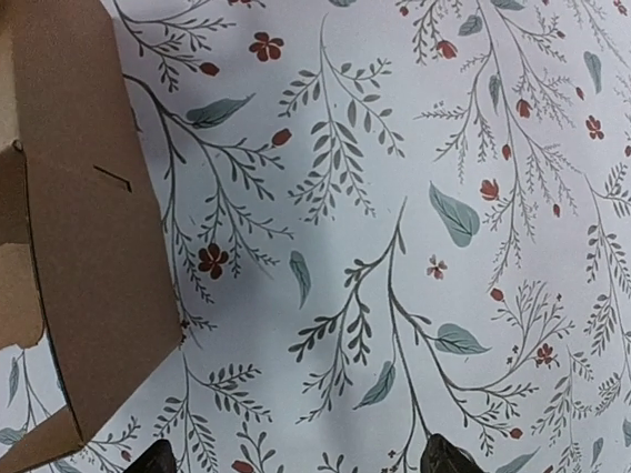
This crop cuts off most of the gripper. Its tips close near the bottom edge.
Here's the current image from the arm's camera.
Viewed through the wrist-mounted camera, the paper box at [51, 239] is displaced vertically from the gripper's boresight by 6.2 centimeters up.
